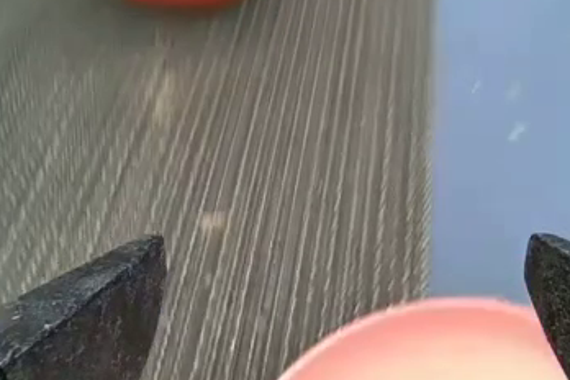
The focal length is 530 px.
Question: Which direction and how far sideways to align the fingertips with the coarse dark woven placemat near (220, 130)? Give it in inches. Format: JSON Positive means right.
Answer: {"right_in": -2.0}

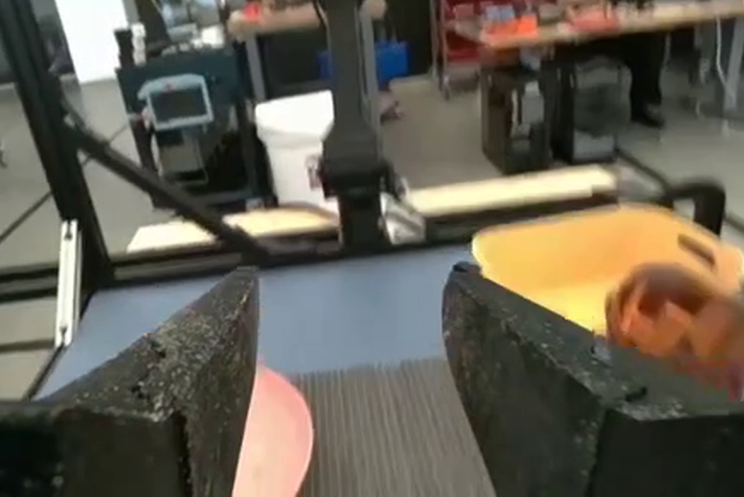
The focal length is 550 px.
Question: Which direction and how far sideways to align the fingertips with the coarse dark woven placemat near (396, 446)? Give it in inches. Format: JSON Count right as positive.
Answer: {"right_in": 2.8}

